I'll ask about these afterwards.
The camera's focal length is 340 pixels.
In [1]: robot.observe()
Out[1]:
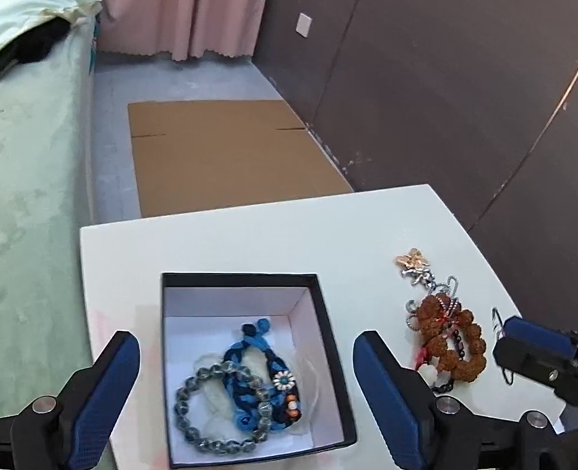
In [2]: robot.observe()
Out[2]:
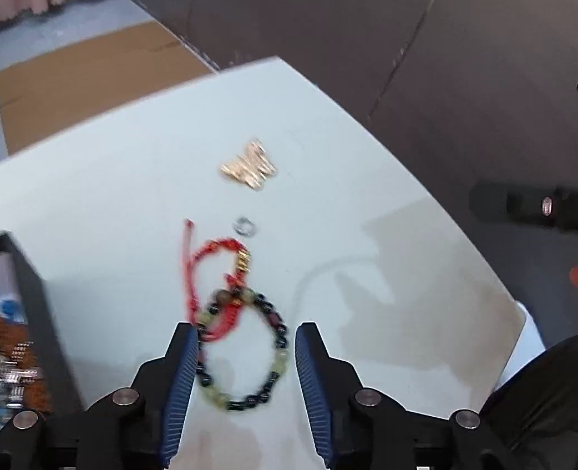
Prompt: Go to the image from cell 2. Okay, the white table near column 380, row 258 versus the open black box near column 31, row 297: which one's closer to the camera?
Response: open black box

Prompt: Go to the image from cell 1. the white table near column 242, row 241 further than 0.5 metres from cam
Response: No.

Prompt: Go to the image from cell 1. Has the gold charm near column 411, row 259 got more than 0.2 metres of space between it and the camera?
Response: Yes.

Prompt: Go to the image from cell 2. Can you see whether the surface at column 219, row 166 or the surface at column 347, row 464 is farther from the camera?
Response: surface at column 219, row 166

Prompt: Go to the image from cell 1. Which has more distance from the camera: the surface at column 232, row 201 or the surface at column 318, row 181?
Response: surface at column 318, row 181

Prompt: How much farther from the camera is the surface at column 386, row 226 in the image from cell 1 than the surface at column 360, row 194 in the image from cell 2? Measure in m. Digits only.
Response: 0.11

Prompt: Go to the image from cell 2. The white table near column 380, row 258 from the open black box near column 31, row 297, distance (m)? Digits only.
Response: 0.22

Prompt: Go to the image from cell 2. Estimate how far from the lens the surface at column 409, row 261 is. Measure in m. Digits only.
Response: 0.24

